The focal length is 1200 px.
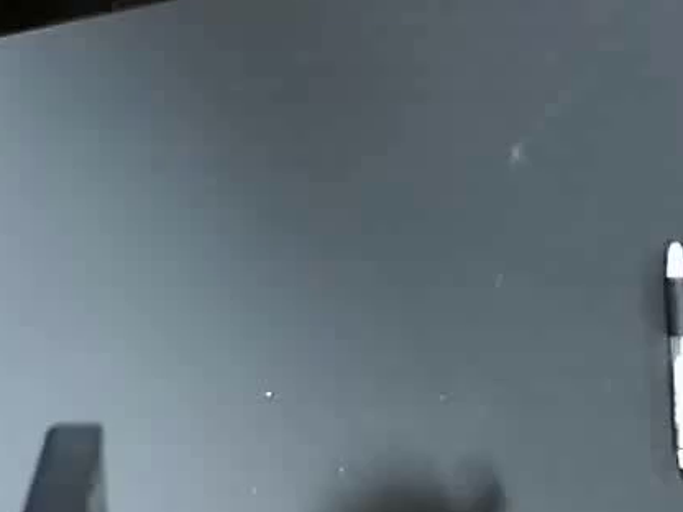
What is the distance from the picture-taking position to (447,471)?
0.675m

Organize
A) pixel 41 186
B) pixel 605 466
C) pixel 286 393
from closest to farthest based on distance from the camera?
pixel 41 186 < pixel 286 393 < pixel 605 466

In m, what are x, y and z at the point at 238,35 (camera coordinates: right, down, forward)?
(-0.054, -0.114, 0.630)

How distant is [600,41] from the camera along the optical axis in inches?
27.82

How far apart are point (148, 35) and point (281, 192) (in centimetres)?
10.6

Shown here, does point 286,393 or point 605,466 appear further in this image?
point 605,466

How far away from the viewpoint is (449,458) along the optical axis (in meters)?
0.676

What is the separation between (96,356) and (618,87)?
333 mm

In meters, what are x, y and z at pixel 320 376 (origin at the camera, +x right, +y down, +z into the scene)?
(-0.012, 0.065, 0.648)

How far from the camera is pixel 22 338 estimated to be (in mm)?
590

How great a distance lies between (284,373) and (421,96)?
0.167m

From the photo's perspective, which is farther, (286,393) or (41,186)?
(286,393)

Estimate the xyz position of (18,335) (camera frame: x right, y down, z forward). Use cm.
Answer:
(-16.2, 4.0, 58.9)

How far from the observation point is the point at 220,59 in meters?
0.626

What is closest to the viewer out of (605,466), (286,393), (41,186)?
(41,186)

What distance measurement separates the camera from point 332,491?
65.1cm

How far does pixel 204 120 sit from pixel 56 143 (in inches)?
3.06

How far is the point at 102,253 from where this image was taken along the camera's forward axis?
604mm

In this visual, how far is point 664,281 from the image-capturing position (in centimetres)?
72.4

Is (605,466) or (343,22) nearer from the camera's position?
(343,22)

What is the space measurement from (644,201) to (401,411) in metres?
0.189

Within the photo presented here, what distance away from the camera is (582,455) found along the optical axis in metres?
0.706

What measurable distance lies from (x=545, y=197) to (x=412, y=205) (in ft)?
0.266
